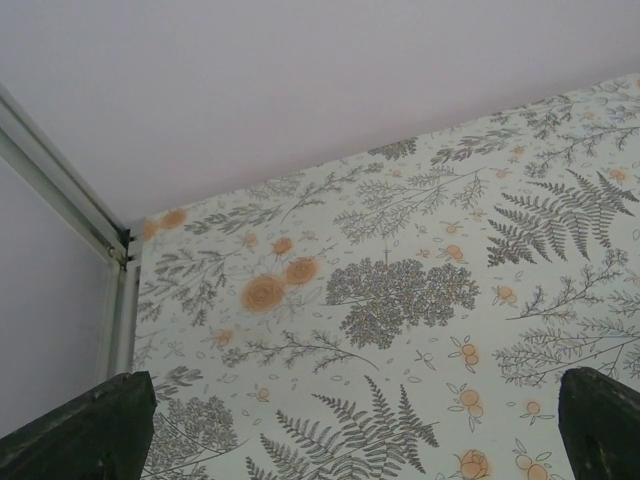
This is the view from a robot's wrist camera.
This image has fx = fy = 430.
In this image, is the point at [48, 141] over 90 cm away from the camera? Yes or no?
no

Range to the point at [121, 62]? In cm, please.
I'd estimate 39.2 cm.

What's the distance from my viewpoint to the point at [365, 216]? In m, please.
That's 0.433 m.

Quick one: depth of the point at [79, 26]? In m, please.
It's 0.366 m away.

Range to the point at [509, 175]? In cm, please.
The camera is 42.6 cm from the point at [509, 175].

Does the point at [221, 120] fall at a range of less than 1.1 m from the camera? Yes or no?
yes

